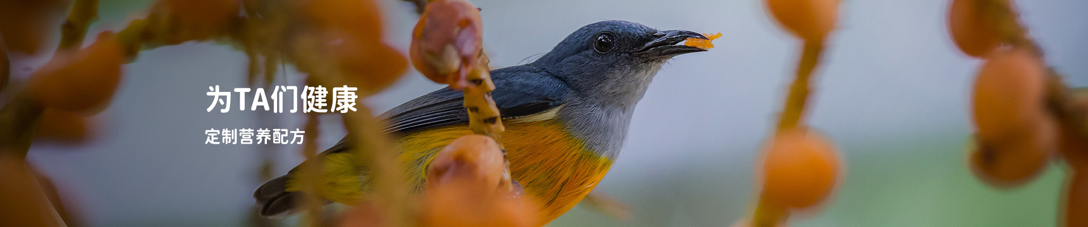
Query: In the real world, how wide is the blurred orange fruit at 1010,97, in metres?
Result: 0.013 m
